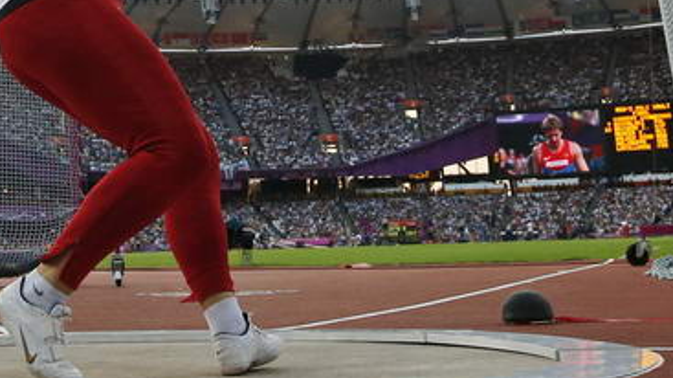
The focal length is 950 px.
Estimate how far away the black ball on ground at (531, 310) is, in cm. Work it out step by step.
Edge pixels: (501, 313), (553, 310)
Physical size ≈ 26.6 cm
Size in pixels = √((553 − 501)² + (313 − 310)²) = 52 px
Depth = focal length × physical size / size in pixels = 950 × 26.6 / 52 = 486.0 cm
